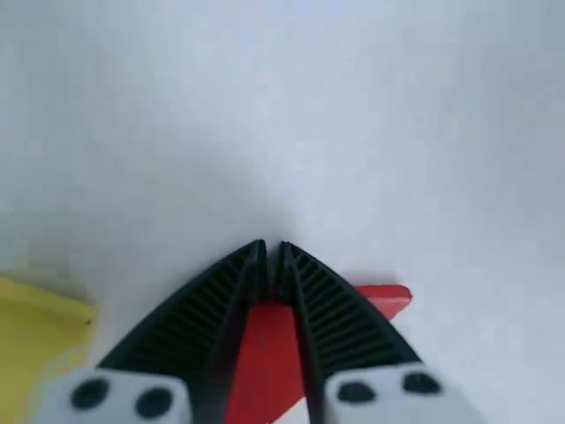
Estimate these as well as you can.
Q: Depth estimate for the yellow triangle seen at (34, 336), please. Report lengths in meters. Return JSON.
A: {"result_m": 0.119}
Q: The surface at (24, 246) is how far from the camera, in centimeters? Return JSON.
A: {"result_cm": 12.1}
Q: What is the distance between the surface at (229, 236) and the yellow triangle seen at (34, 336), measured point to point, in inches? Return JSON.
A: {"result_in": 2.5}
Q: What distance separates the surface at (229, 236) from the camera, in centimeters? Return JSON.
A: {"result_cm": 12.7}
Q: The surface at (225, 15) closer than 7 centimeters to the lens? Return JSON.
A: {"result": false}
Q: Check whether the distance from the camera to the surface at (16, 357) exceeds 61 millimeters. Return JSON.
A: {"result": true}
